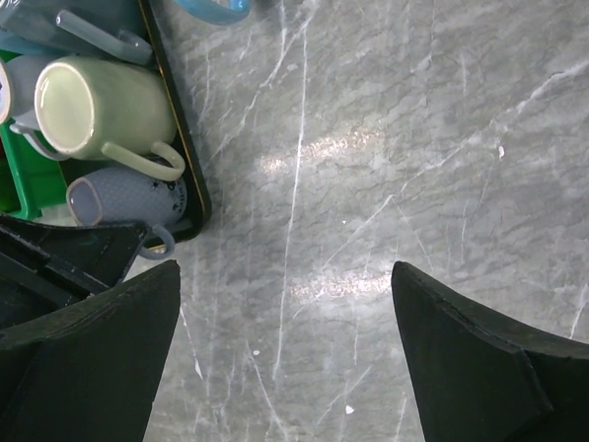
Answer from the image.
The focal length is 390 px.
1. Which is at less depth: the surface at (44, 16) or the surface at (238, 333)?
The surface at (44, 16)
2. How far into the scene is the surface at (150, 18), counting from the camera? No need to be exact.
360 mm
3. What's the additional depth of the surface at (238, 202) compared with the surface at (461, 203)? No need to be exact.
85 mm
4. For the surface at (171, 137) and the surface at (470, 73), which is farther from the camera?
The surface at (171, 137)
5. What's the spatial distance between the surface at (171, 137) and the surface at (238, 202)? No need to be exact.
91 mm
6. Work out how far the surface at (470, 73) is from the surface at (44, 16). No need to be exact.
322 mm
